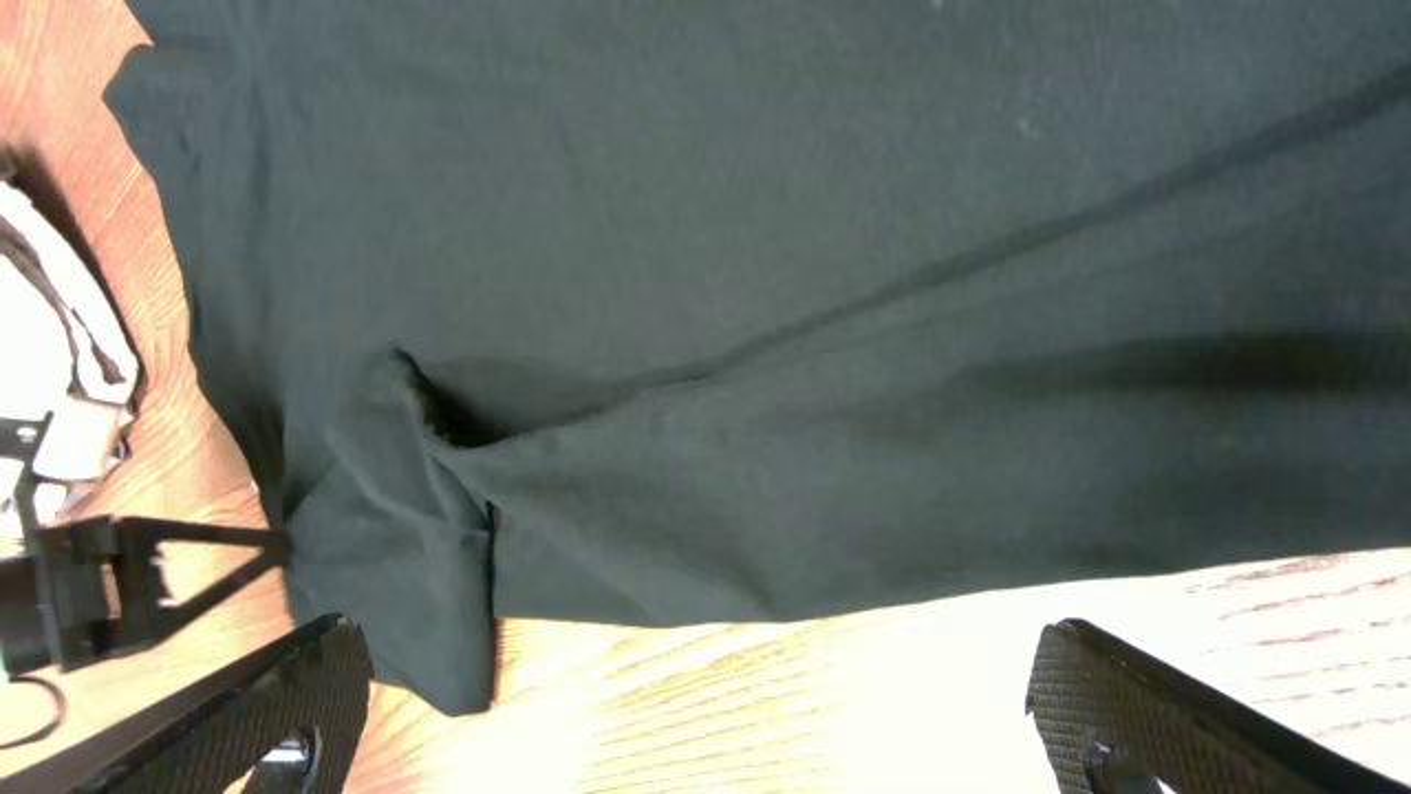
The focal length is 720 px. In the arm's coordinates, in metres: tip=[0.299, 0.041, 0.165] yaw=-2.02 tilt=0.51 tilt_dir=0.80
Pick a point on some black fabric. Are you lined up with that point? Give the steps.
Black fabric: pixel (741, 309)
Going straight down, the gripper lands at: (941, 375)
Gap right in the image ≈ -0.076 m
Gap up in the image ≈ 0.017 m
Image right, in the arm's axes = (cos(yaw), sin(yaw)) = (cos(-2.02), sin(-2.02)) = (-0.434, -0.901)
Image up, in the arm's axes = (-sin(yaw), cos(yaw)) = (0.901, -0.434)
Move = gap right × image right + gap up × image up = -0.076 × (-0.434, -0.901) + 0.017 × (0.901, -0.434) = (0.048, 0.061) m
Target = tip + move = (0.299, 0.041) + (0.048, 0.061) = (0.347, 0.102) m
Distance to move = √(0.048² + 0.061²) = 0.078 m
Lined up (within 0.02 m)? 0.078 ≥ 0.02, so no
